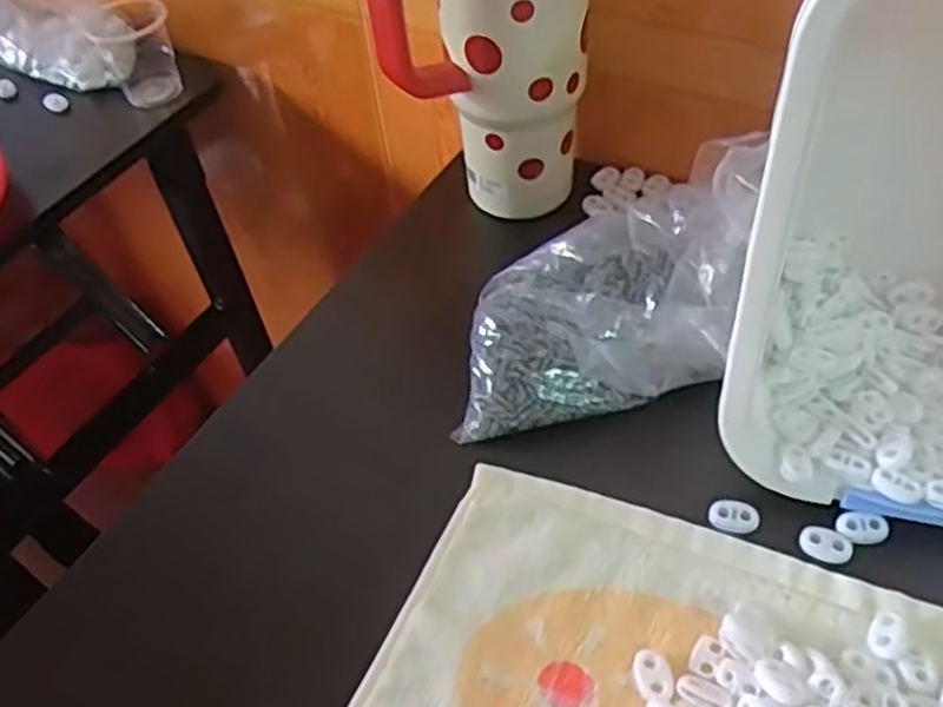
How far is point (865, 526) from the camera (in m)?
0.391
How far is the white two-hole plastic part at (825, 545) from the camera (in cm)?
39.0
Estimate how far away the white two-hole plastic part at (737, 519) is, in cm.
40.4
